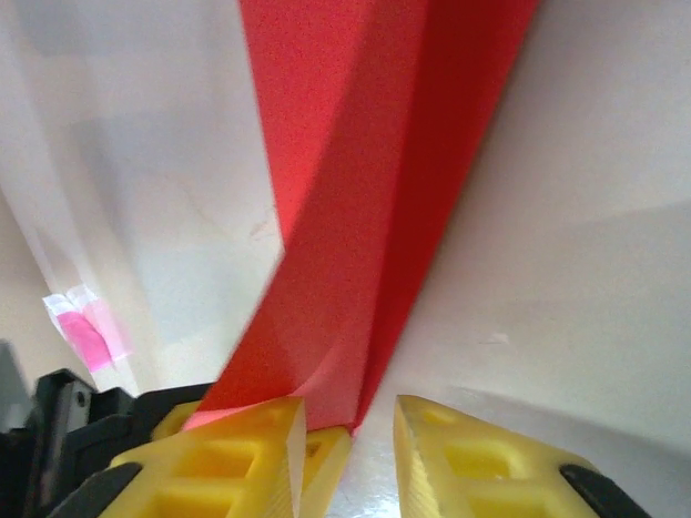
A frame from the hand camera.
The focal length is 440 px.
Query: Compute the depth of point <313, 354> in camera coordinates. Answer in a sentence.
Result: The camera is separated from point <313, 354> by 0.104 meters.
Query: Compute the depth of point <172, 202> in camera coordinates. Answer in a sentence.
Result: The camera is separated from point <172, 202> by 0.197 meters.
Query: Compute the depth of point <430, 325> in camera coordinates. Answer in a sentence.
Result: The camera is separated from point <430, 325> by 0.110 meters.
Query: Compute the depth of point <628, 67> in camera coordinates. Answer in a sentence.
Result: The camera is separated from point <628, 67> by 0.063 meters.
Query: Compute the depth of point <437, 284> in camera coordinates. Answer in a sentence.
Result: The camera is separated from point <437, 284> by 0.104 meters.
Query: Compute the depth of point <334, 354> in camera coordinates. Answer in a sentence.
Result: The camera is separated from point <334, 354> by 0.108 meters.
